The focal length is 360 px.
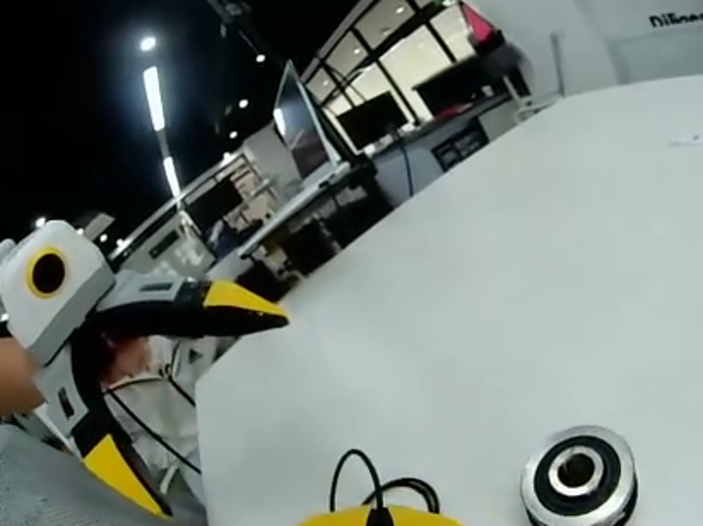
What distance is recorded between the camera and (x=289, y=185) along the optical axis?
15.253 ft

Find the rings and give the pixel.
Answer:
[361, 479]

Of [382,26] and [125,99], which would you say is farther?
[382,26]

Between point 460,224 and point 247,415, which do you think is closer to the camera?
point 247,415

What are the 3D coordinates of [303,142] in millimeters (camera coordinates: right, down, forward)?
(-103, -260, 740)

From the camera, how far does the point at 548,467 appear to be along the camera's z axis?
0.10m

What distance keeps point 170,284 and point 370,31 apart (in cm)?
423.5

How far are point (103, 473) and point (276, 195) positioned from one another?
458.9 cm

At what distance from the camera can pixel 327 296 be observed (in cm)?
44.4

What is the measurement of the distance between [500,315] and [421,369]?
2.48 inches

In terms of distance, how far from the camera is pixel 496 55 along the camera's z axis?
1.93m

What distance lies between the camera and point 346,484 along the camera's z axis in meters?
0.17

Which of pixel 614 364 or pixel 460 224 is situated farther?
pixel 460 224

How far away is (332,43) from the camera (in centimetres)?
375.5

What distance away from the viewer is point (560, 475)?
3.55 inches

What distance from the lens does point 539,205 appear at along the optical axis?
32.5 cm

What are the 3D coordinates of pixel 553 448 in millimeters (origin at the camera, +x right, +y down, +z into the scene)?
(72, 64, 101)

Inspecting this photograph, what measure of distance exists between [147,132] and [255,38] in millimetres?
3454
